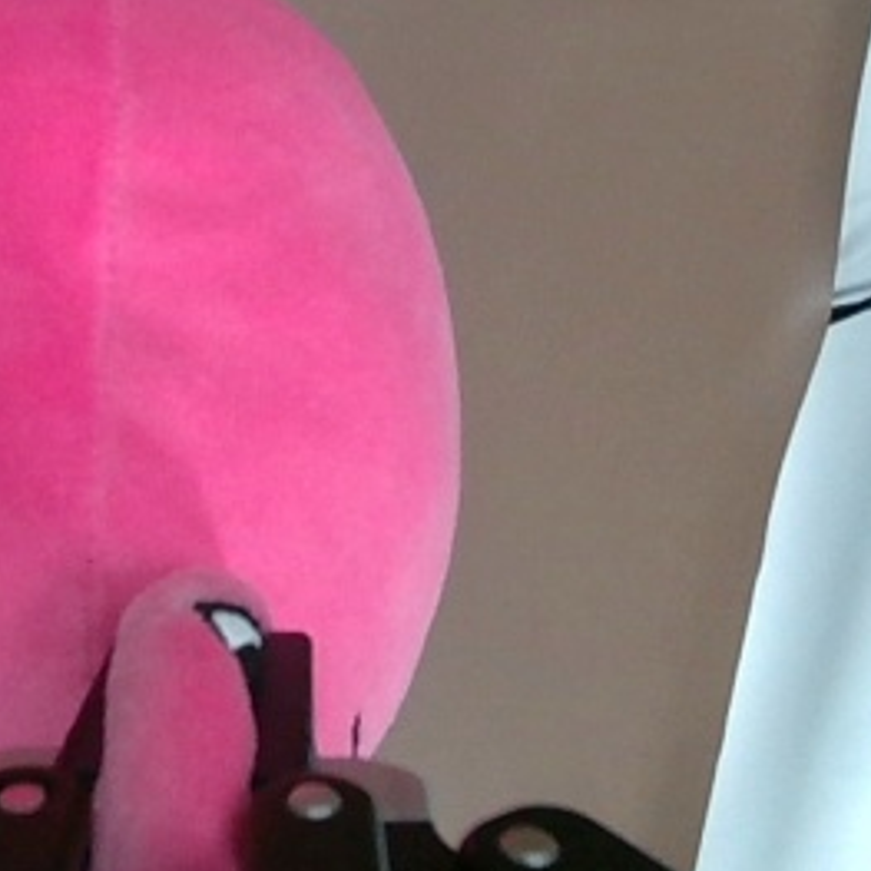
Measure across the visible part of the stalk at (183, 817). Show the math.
True size ≈ 1.4 cm
Edge pixels: (92, 810), (248, 822)
Apparent size = √((248 − 92)² + (822 − 810)²) = 156 px
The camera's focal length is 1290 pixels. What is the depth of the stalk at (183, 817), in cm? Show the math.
Depth = focal length × true size / apparent size = 1290 × 1.4 / 156 = 11.6 cm
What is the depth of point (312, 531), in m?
0.169
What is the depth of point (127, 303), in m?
0.170
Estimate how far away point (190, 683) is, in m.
0.126
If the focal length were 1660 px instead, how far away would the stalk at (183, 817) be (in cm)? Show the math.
Depth = focal length × true size / apparent size = 1660 × 1.4 / 156 = 14.9 cm
